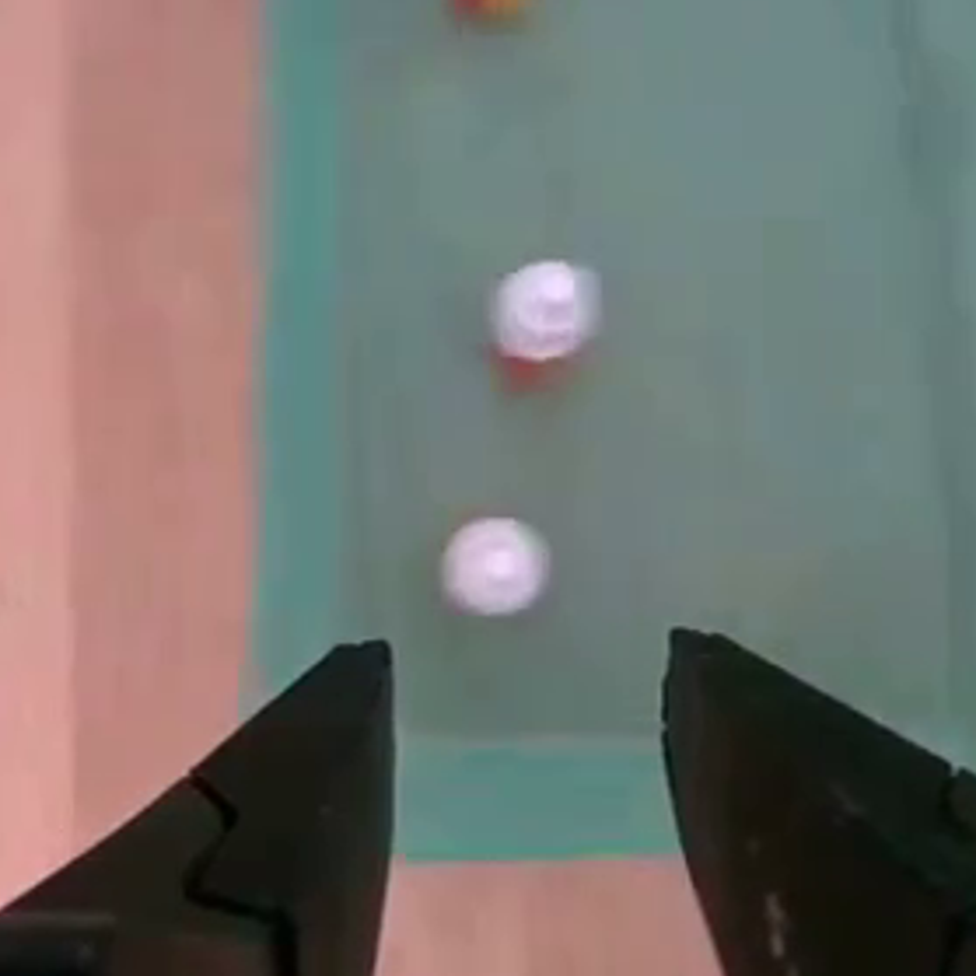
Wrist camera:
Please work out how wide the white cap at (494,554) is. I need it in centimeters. About 2.1 centimeters.
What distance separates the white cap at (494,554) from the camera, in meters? About 0.235 meters.
